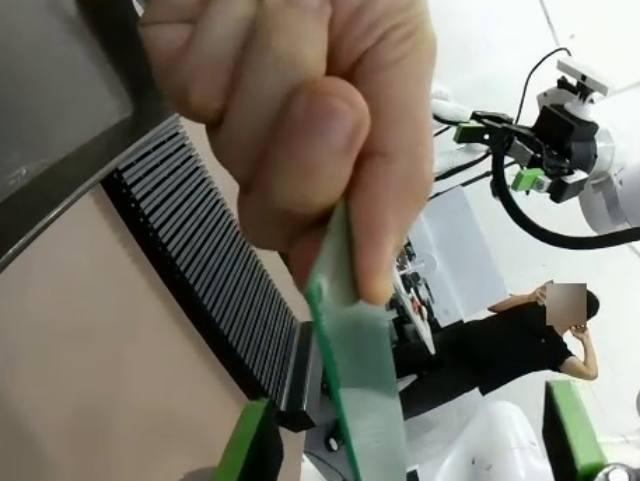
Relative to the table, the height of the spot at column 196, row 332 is 0.0 cm.
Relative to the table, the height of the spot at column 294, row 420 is 2.8 cm.
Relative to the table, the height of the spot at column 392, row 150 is 25.7 cm.
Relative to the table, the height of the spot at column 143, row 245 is 0.0 cm.
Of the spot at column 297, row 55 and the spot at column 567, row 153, the spot at column 567, row 153 is higher.
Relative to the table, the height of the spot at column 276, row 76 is 23.9 cm.
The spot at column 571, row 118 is 44.7 cm above the table.
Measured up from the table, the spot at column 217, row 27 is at 23.0 cm.
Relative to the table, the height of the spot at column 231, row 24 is 23.4 cm.
